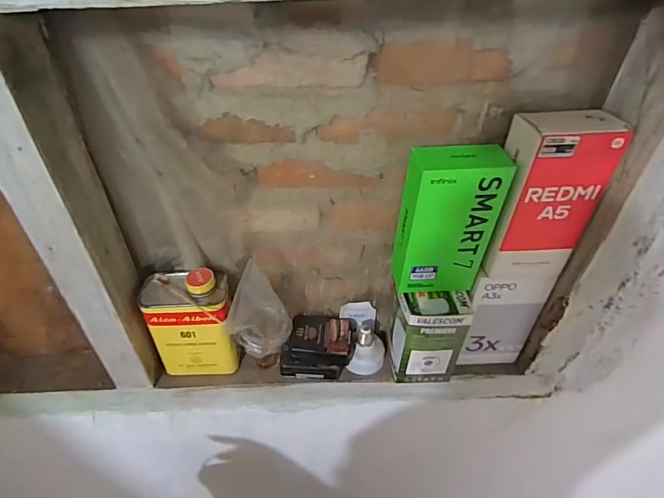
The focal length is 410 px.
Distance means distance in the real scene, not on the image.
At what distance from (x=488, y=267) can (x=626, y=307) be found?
179 mm

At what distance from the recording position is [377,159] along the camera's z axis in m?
0.52

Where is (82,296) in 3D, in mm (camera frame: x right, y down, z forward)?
(-300, 58, 467)

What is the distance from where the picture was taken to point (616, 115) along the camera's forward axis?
1.453 ft

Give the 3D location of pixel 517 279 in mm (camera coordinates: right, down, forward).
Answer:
(232, 38, 545)

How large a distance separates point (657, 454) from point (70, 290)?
2.11 m

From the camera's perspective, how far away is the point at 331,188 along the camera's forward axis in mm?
562

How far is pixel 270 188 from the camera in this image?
0.56 m

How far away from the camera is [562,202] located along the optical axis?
1.525 feet

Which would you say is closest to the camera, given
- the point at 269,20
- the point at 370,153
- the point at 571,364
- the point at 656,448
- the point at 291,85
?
the point at 269,20

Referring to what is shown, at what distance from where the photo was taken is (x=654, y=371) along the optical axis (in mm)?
815

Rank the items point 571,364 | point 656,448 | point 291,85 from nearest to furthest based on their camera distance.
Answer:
point 291,85
point 571,364
point 656,448

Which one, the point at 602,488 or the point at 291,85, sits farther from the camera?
the point at 602,488

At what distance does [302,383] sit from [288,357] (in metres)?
0.05

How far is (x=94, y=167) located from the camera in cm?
44.5

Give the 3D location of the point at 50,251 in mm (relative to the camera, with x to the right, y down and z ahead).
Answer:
(-305, 2, 418)

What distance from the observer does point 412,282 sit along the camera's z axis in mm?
541

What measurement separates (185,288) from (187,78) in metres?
0.26

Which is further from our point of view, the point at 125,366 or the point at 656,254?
the point at 125,366

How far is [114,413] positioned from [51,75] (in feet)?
1.75

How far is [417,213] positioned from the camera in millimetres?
464

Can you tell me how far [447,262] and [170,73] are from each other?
0.38 metres

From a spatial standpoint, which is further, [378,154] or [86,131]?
[378,154]
